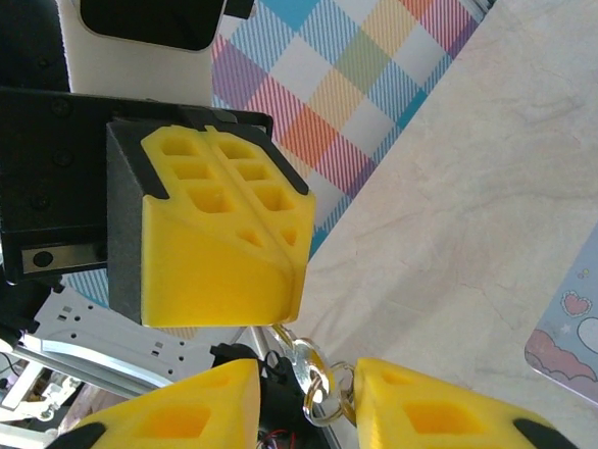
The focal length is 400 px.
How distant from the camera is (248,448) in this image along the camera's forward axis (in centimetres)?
8.1

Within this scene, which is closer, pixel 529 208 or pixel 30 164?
pixel 30 164

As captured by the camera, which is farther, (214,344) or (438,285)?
(214,344)

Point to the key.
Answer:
[282,335]

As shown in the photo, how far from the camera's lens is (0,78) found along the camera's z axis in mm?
166

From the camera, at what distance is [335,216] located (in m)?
0.829

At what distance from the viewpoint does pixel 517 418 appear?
6.3 cm

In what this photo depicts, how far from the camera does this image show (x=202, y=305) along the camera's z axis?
0.313ft

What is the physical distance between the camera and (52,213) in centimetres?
12.8

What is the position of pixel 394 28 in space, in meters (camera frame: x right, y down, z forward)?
(0.182, -0.376, 0.765)

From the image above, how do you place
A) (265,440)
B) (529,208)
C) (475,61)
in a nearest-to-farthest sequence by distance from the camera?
(529,208)
(265,440)
(475,61)

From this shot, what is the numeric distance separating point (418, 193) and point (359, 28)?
360mm

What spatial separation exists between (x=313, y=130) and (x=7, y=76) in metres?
0.634

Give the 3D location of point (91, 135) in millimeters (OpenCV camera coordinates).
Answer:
(-65, -28, 125)

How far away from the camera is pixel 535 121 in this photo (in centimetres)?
48.1

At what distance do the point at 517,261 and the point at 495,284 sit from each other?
31mm

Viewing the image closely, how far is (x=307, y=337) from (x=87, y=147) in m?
0.535

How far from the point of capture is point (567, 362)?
0.240 m
